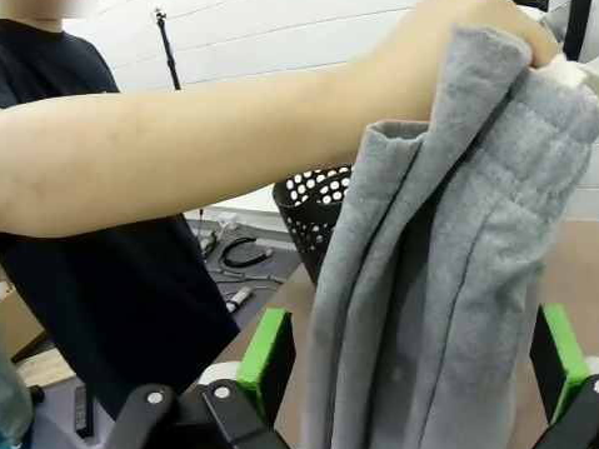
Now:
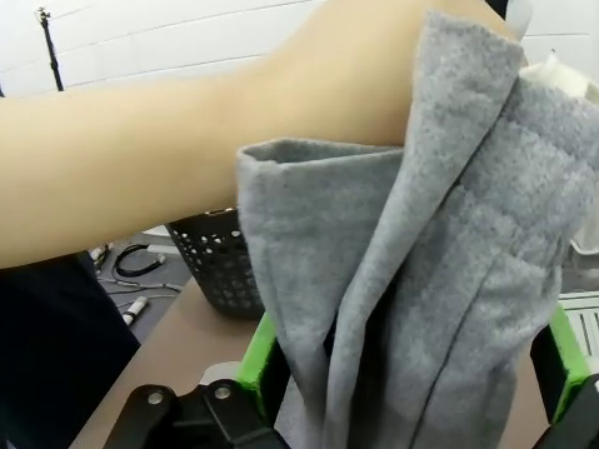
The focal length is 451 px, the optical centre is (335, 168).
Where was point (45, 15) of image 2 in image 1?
[161, 16]
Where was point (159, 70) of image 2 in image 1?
[274, 71]
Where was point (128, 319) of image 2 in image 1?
[230, 307]
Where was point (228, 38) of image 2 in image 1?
[341, 42]
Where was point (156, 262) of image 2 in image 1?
[263, 255]
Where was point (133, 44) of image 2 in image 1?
[248, 45]
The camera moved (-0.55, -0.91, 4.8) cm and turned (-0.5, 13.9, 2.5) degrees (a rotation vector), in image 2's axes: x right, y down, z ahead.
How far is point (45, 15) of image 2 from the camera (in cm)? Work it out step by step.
Match in image 1: (161, 16)
Lens distortion: too large to triangulate
Estimated depth ≈ 147.7 cm
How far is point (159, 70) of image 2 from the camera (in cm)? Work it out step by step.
Match in image 1: (274, 71)
Lens distortion: too large to triangulate
Estimated depth ≈ 187.1 cm
